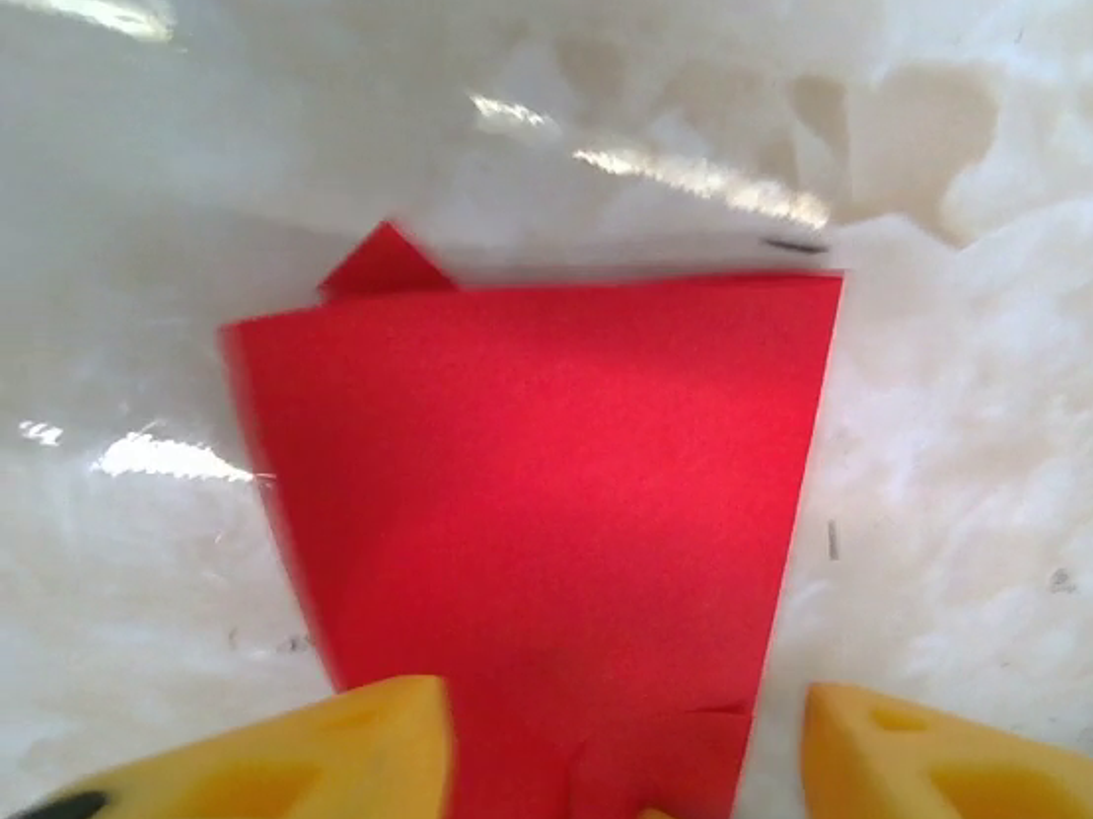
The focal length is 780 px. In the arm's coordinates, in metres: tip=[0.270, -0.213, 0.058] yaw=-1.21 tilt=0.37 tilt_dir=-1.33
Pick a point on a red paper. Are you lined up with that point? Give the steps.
Red paper: pixel (537, 486)
Going straight down, the gripper lands at: (531, 524)
Gap right in the image ≈ 0.001 m
Gap up in the image ≈ 0.008 m
Image right, in the arm's axes = (cos(yaw), sin(yaw)) = (cos(-1.21), sin(-1.21)) = (0.353, -0.936)
Image up, in the arm's axes = (-sin(yaw), cos(yaw)) = (0.936, 0.353)
Move = gap right × image right + gap up × image up = 0.001 × (0.353, -0.936) + 0.008 × (0.936, 0.353) = (0.008, 0.002) m
Goal = tip + move = (0.270, -0.213) + (0.008, 0.002) = (0.278, -0.211) m
Length of the move = √(0.008² + 0.002²) = 0.008 m
Lined up (within 0.02 m)? 0.008 < 0.02, so yes
